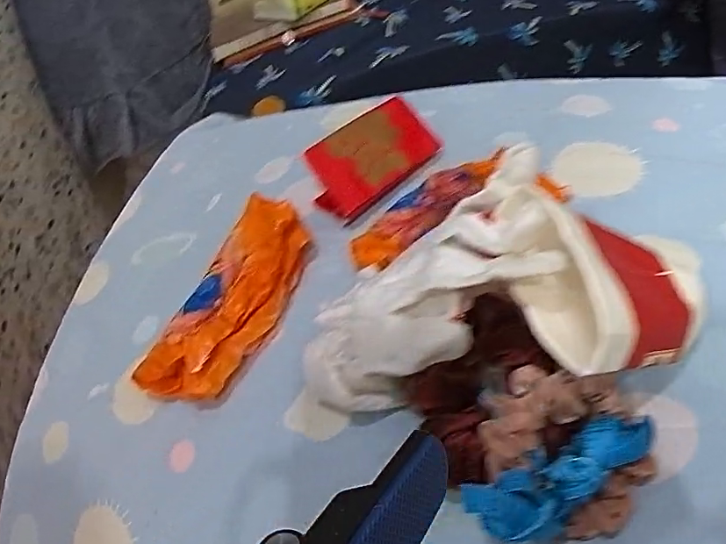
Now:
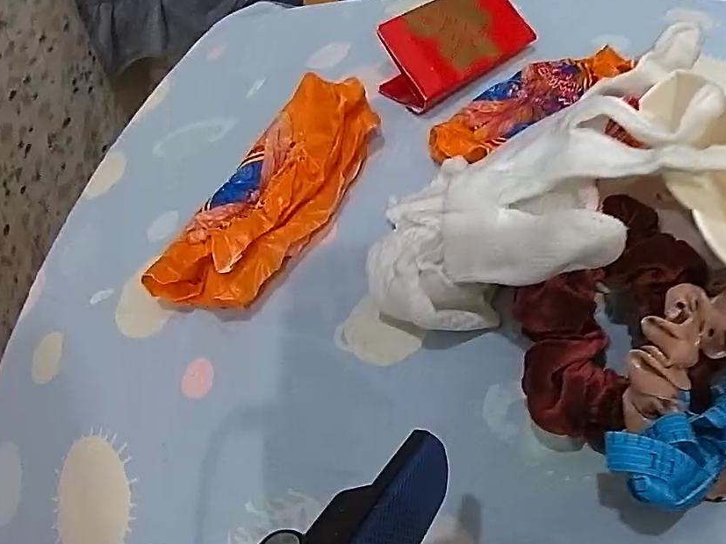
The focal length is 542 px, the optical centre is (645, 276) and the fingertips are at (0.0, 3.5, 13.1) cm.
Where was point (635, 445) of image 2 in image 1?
[482, 494]
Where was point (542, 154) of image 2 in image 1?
[419, 268]
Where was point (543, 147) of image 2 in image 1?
[420, 261]
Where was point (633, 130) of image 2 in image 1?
[476, 246]
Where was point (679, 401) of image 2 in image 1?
[527, 459]
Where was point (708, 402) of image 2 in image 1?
[554, 458]
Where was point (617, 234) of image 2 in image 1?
[460, 334]
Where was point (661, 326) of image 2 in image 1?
[505, 402]
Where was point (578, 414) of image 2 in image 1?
[459, 472]
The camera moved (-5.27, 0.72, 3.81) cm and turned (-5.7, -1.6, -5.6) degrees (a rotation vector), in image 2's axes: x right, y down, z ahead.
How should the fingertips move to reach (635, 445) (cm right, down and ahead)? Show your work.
In image 1: (482, 494)
Lens distortion: too large to triangulate
Estimated depth ≈ 13.3 cm
Right of the camera ≈ -0.3 cm
Down from the camera ≈ 4.3 cm
Offset = (right, down, depth) - fingertips = (-0.3, 4.3, 13.3) - (0.0, 3.5, 13.1) = (-0.3, 0.8, 0.2) cm
Would closing now pinch that exact spot? yes
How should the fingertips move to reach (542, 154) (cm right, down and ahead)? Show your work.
In image 1: (419, 268)
Lens distortion: too large to triangulate
Estimated depth ≈ 17.3 cm
Right of the camera ≈ -3.4 cm
Down from the camera ≈ -4.0 cm
Offset = (right, down, depth) - fingertips = (-3.4, -4.0, 17.3) - (0.0, 3.5, 13.1) = (-3.4, -7.5, 4.2) cm
Would closing now pinch that exact spot? no
